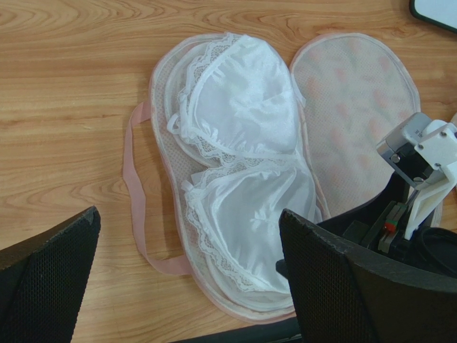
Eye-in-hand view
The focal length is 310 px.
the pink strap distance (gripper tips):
20 centimetres
